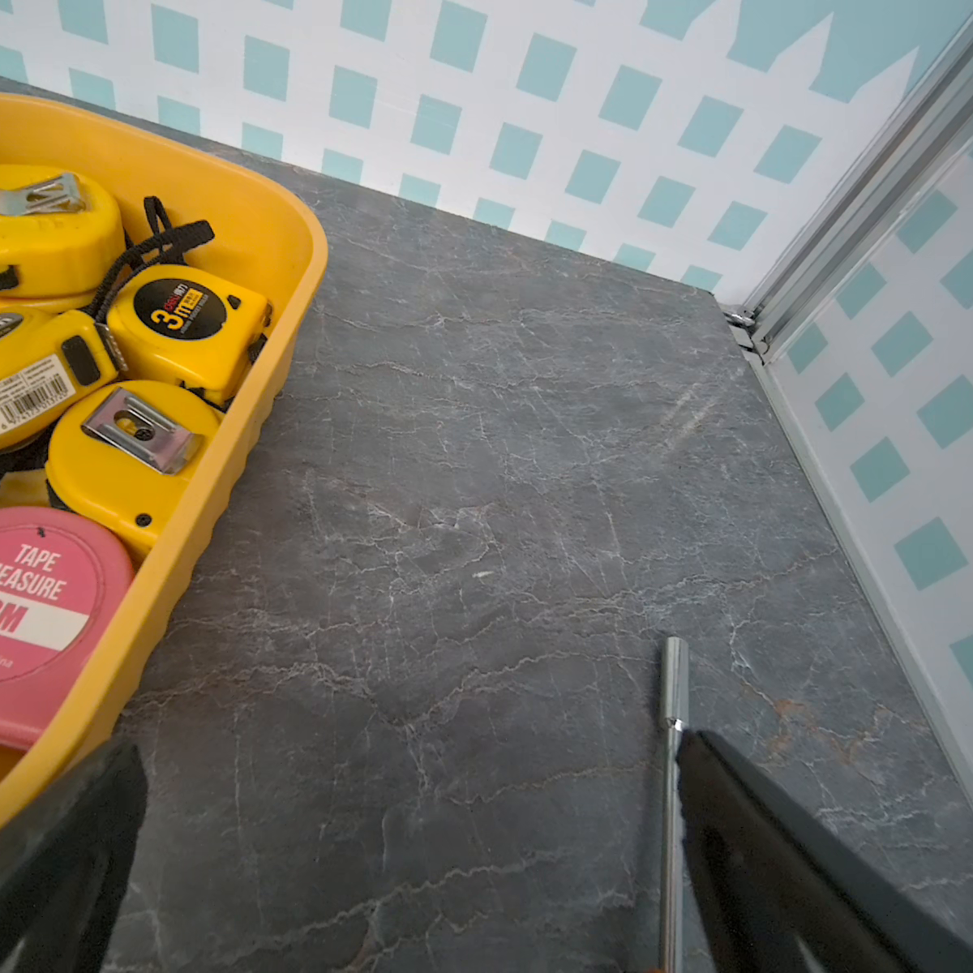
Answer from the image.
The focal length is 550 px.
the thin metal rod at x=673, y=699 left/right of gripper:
Right
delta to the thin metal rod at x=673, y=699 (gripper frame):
9.7 cm right, 7.0 cm down, 8.3 cm forward
